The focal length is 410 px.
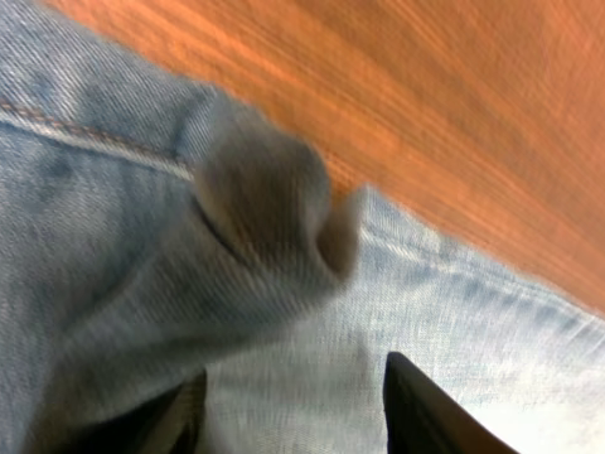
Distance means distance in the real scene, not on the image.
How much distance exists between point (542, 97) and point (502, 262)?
6.5 cm

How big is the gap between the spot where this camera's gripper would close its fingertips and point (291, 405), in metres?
0.031

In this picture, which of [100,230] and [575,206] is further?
[575,206]

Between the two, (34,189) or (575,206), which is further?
(575,206)

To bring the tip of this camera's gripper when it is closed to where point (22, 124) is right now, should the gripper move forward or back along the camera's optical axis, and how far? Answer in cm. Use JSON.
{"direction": "back", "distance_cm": 2.0}

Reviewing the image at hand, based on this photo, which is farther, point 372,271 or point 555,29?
point 555,29

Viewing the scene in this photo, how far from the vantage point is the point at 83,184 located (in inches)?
3.25

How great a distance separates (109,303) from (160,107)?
0.044 meters

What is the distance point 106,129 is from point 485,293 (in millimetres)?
141

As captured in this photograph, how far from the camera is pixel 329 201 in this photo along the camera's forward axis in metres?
0.113

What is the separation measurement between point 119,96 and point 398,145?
78mm

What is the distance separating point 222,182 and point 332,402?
77 millimetres

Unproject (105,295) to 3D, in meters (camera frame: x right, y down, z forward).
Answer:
(-0.043, 0.015, 0.088)

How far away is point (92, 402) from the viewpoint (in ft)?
0.293

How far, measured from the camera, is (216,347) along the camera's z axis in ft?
0.340

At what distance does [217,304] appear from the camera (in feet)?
0.322

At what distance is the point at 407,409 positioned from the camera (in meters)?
0.076

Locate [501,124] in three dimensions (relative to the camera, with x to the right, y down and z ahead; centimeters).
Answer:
(7.1, -3.7, 14.6)

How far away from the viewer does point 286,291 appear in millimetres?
106

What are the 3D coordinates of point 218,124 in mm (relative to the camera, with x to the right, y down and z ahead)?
(-19, -23, 94)

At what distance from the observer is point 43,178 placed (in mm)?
79

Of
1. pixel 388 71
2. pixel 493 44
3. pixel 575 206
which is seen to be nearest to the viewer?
pixel 388 71

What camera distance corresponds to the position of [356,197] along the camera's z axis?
118mm

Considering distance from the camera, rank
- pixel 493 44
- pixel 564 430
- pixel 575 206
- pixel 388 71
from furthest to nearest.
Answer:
1. pixel 564 430
2. pixel 575 206
3. pixel 493 44
4. pixel 388 71

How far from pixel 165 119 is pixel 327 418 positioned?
0.099m

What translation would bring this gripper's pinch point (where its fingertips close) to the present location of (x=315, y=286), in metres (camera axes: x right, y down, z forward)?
(0.006, -0.018, 0.017)

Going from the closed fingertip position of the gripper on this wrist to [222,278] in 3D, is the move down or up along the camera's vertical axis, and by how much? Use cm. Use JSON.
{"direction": "up", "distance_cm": 2.2}
